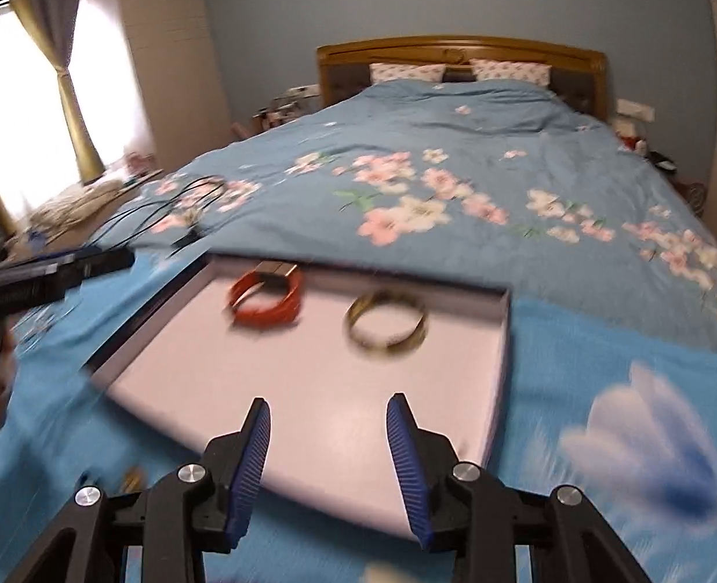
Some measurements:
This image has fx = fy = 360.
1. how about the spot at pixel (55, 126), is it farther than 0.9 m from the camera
Yes.
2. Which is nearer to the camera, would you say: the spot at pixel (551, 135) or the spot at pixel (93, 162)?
spot at pixel (551, 135)
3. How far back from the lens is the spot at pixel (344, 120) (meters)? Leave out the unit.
1.43
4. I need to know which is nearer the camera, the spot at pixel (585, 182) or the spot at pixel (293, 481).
spot at pixel (293, 481)
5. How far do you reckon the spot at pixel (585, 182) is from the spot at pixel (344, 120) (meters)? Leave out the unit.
1.04
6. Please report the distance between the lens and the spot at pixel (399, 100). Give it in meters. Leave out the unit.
1.62
